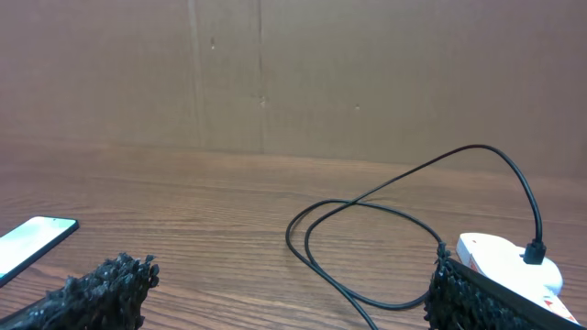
Question: For alignment with the phone @ (39, 234), what lateral step should the arm take?
Answer: Left 33.3 cm.

Question: remaining end effector advance to the phone @ (39, 234)?
Answer: Approx. 24.1 cm.

